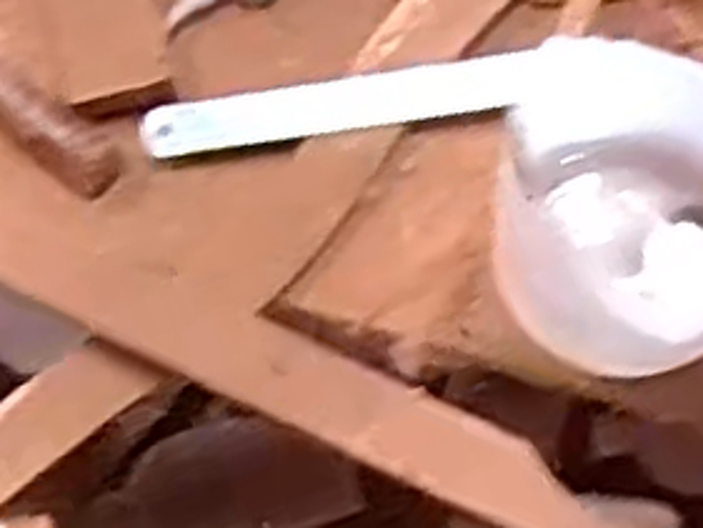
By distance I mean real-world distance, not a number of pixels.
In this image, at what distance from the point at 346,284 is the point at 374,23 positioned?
0.107 meters

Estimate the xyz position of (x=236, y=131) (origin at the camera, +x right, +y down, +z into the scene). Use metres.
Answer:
(-0.044, -0.050, 0.563)

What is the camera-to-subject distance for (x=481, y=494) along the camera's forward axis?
502 mm

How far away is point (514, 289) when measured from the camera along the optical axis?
54.0 cm

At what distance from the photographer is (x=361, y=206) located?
0.564 meters

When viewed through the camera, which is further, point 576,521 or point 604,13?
point 604,13

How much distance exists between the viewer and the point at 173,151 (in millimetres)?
558

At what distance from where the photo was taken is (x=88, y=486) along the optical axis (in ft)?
3.903

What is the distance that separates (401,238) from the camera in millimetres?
562

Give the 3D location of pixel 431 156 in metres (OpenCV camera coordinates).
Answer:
(0.031, -0.041, 0.567)

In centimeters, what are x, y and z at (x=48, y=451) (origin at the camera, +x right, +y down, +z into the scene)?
(-10.9, 6.7, 53.6)

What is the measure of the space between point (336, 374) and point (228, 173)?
9.7cm

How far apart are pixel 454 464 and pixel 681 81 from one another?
0.152 meters

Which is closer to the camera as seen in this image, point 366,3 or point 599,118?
point 599,118

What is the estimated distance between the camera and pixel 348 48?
58.6 centimetres

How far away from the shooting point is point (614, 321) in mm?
522

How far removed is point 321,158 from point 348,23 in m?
0.061

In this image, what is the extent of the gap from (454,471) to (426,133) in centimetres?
13.5

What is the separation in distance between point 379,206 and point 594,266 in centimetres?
8.8

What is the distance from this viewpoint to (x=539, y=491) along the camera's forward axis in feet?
1.654
